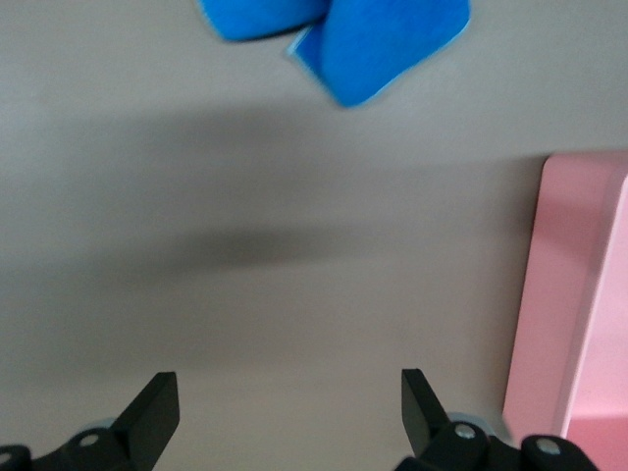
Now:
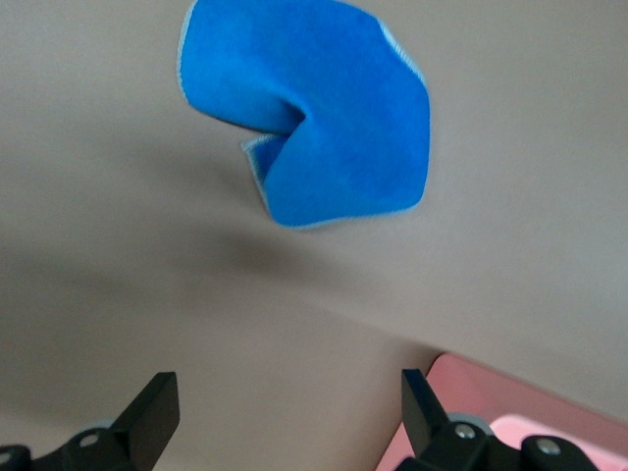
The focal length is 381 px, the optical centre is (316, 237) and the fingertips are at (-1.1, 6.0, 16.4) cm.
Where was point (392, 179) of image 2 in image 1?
[437, 6]
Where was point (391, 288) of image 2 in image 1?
[473, 118]
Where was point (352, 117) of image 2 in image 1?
out of view
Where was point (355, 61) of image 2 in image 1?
out of view
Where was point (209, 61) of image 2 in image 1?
out of view
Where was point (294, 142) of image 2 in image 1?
[336, 14]
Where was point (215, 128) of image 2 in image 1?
[256, 50]
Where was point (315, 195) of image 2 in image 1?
[373, 57]
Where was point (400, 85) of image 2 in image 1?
out of view
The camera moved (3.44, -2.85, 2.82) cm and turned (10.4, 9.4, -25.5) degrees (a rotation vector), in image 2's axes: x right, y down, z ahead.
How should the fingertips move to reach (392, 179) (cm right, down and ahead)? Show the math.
Match in image 1: (437, 6)
Lens distortion: small
Corrected for the turn = (437, 6) rotated by (-10.4, -9.4, 25.5) degrees = (429, 150)
Parallax in x = 429 - 392 = 37 px
Pixels from centre = 429 - 316 = 113 px
Depth = (focal length × move right - pixels from centre × move ahead) / parallax = (381 × 3.44 - 113 × 2.82) / 37 = (1310.64 - 318.66) / 37 = 991.98 / 37 = 26.8 cm
Right of the camera = (x - centre x) × depth / focal length = (392 - 316) × 26.8 / 381 = 5.3 cm
Down from the camera = (y - centre y) × depth / focal length = (179 - 237) × 26.8 / 381 = -4.1 cm
From the fingertips = (right, down, depth) - fingertips = (5.3, -4.1, 26.8) - (-1.1, 6.0, 16.4) = (6.4, -10.1, 10.4) cm
Between the fingers? no
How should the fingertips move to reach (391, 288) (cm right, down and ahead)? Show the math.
Match in image 1: (473, 118)
Lens distortion: small
Corrected for the turn = (473, 118) rotated by (-10.4, -9.4, 25.5) degrees = (421, 252)
Parallax in y = 252 - 288 = -36 px
Pixels from centre = 252 - 237 = 15 px
Depth = (focal length × move down - pixels from centre × move ahead) / parallax = (381 × (-2.85) - 15 × 2.82) / (-36) = (-1085.85 - 42.3) / (-36) = -1128.15 / (-36) = 31.3 cm
Right of the camera = (x - centre x) × depth / focal length = (391 - 316) × 31.3 / 381 = 6.2 cm
Down from the camera = (y - centre y) × depth / focal length = (288 - 237) × 31.3 / 381 = 4.2 cm
From the fingertips = (right, down, depth) - fingertips = (6.2, 4.2, 31.3) - (-1.1, 6.0, 16.4) = (7.3, -1.8, 14.9) cm
Between the fingers? no
